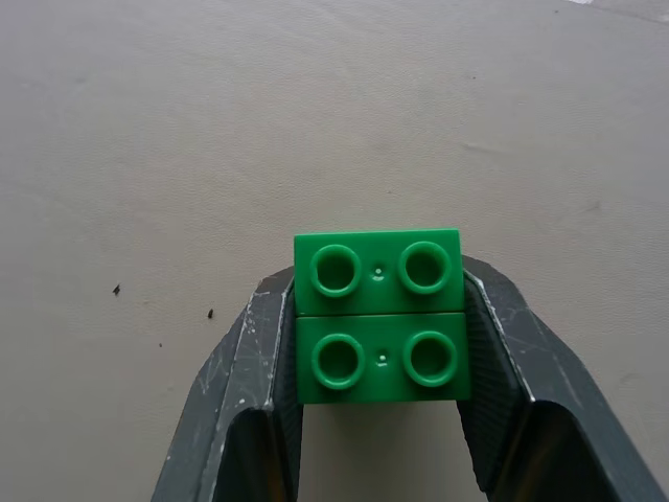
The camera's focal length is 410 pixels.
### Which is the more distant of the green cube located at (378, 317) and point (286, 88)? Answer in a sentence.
Point (286, 88) is further.

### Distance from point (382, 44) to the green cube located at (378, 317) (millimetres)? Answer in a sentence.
It's about 99 mm.

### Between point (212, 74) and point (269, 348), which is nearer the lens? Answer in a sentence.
Point (269, 348) is nearer the lens.

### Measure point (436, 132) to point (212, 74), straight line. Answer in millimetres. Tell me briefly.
Straight line: 75 mm.

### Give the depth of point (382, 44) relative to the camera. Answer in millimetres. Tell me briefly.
134 mm, roughly.

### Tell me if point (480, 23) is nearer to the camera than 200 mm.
yes

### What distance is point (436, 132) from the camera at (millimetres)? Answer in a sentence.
It's roughly 126 mm from the lens.

